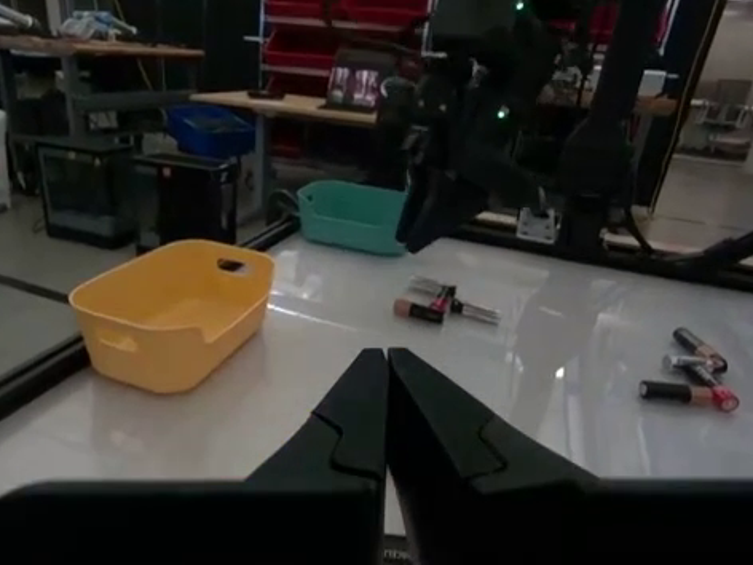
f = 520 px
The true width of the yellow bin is 0.159 meters.
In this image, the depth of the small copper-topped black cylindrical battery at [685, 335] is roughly 0.476 meters.
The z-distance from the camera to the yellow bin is 0.452 meters.
